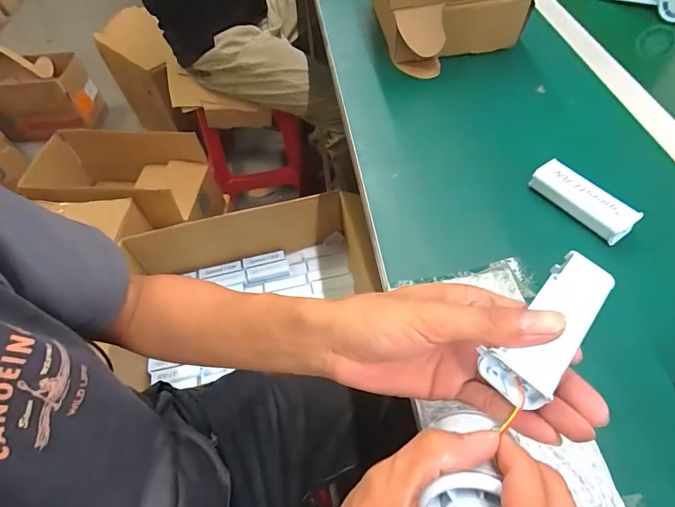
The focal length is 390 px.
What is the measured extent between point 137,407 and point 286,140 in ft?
3.934

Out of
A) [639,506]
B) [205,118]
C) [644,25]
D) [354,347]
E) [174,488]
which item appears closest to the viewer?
[354,347]

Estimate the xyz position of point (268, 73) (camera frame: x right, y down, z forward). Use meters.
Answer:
(-0.164, -0.430, 0.940)

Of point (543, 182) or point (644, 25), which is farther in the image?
point (644, 25)

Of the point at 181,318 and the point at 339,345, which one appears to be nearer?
the point at 339,345

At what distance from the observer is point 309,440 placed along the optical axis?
0.524 meters

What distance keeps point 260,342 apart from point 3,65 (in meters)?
1.968

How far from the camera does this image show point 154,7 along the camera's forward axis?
934 mm

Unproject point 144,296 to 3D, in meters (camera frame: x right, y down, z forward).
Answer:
(-0.173, 0.038, 0.353)

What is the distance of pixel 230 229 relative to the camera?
2.940ft

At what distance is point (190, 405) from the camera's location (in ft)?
1.699

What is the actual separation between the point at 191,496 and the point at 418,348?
0.322 m

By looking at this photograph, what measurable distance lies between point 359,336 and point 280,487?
35.4 centimetres

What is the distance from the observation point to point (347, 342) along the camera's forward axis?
0.780ft

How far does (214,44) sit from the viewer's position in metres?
0.935

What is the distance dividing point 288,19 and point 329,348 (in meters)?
1.079

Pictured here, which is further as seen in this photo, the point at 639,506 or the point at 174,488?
the point at 174,488

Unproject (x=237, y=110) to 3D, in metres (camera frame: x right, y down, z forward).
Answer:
(-0.269, -0.386, 1.064)

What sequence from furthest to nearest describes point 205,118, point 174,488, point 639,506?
point 205,118 > point 174,488 > point 639,506

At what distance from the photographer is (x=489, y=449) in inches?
7.49

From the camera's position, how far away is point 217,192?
3.792 ft

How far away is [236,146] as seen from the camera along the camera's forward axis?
1630 mm

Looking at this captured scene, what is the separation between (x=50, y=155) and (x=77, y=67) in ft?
2.435
